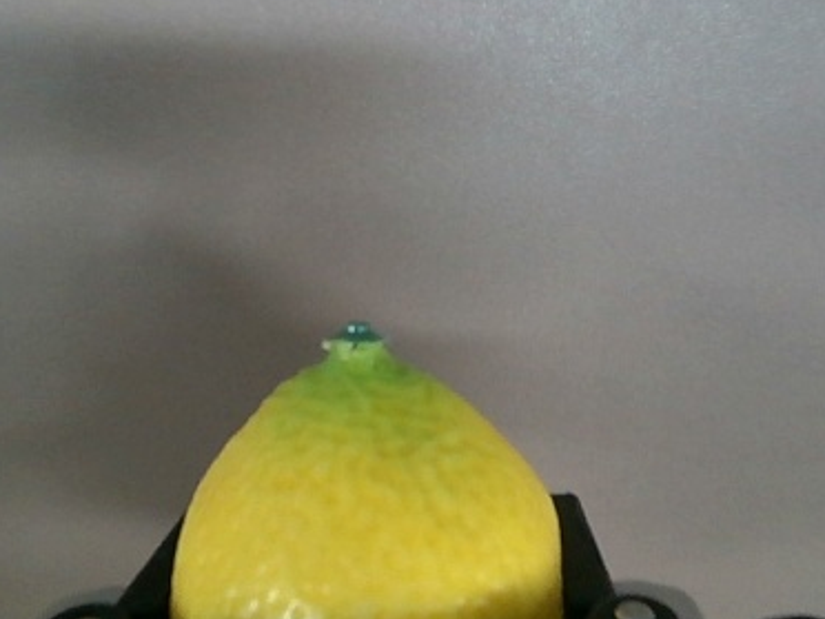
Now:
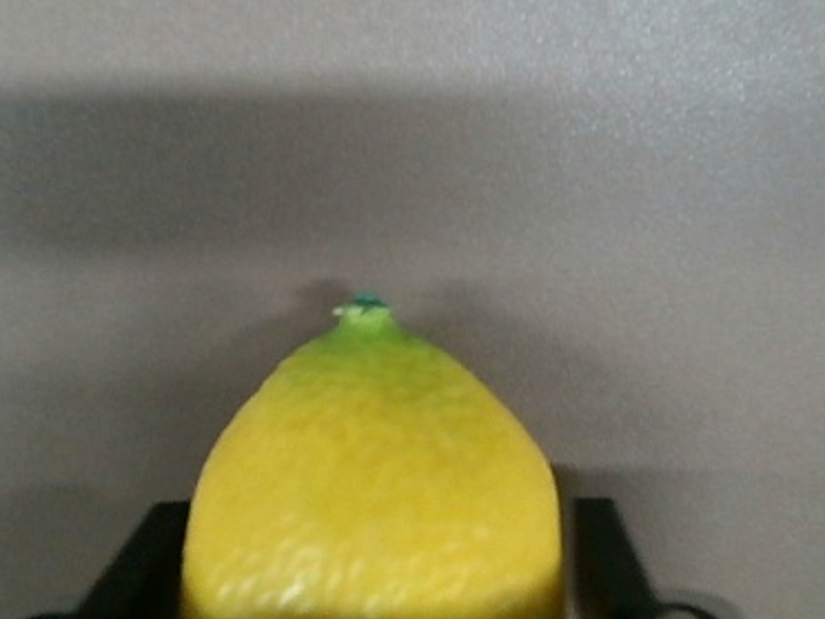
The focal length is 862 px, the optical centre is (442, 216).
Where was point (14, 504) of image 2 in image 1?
[105, 342]
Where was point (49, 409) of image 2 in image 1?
[135, 279]
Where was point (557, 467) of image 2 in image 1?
[472, 337]
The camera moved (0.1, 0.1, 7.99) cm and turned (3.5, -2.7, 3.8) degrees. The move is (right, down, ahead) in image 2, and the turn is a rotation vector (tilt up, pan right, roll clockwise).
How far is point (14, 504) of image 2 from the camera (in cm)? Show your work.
Match in image 1: (105, 342)
Lens distortion: small
Corrected for the turn = (105, 342) rotated by (-3.5, 2.7, -3.8) degrees = (158, 414)
Parallax in x = 158 - 14 = 144 px
Pixels from centre = 158 - 442 = -284 px
Depth = (focal length * move right - pixels from centre * move ahead) / parallax = (862 * 0.1 - (-284) * 7.99) / 144 = (86.2 - (-2269.16)) / 144 = 2355.36 / 144 = 16.4 cm
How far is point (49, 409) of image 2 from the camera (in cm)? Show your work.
Match in image 1: (135, 279)
Lens distortion: small
Corrected for the turn = (135, 279) rotated by (-3.5, 2.7, -3.8) degrees = (185, 350)
Parallax in x = 185 - 49 = 136 px
Pixels from centre = 185 - 442 = -257 px
Depth = (focal length * move right - pixels from centre * move ahead) / parallax = (862 * 0.1 - (-257) * 7.99) / 136 = (86.2 - (-2053.43)) / 136 = 2139.63 / 136 = 15.7 cm
